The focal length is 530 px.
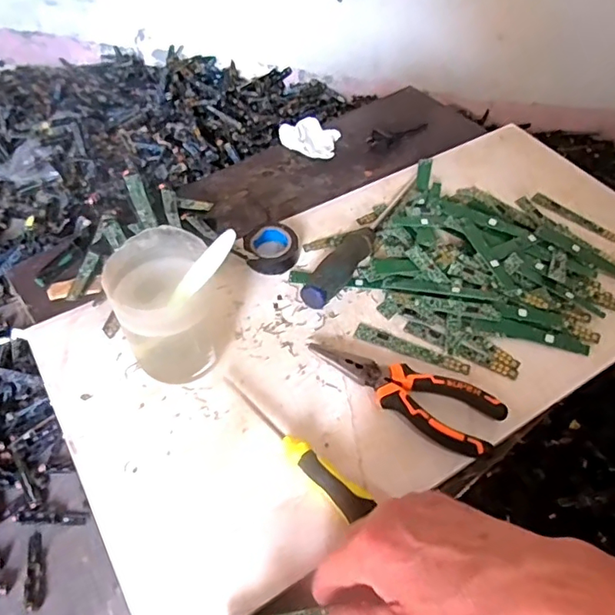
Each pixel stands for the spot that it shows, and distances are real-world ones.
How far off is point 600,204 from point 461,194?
0.464 feet

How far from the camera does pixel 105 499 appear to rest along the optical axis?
36.7 centimetres

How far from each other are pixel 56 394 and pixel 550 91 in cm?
116.8

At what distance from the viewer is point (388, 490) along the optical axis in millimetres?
382

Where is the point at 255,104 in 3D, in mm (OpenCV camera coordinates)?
(-127, -498, 1307)

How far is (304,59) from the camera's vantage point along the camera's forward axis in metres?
1.277

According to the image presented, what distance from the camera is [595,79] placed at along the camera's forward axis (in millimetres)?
1136

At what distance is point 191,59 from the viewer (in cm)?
134.3

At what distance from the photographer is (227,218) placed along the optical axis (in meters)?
0.548

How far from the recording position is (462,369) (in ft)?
1.452

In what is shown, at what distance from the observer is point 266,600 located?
33.1 cm

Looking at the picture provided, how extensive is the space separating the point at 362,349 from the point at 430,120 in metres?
0.365

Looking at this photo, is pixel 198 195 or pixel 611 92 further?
pixel 611 92

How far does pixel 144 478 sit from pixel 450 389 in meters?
0.238

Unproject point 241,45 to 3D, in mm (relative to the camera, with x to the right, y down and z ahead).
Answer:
(-159, -632, 1291)

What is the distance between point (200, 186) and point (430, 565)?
1.499ft

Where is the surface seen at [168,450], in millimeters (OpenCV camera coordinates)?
(-103, 105, 395)

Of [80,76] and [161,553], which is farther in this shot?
[80,76]

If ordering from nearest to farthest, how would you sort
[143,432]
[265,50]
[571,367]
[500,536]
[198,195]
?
[500,536] < [143,432] < [571,367] < [198,195] < [265,50]

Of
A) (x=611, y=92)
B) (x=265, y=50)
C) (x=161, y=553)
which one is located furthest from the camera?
(x=265, y=50)

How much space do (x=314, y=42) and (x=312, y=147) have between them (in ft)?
2.477

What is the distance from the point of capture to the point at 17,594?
28.09 inches

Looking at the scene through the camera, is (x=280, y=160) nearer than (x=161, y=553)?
No
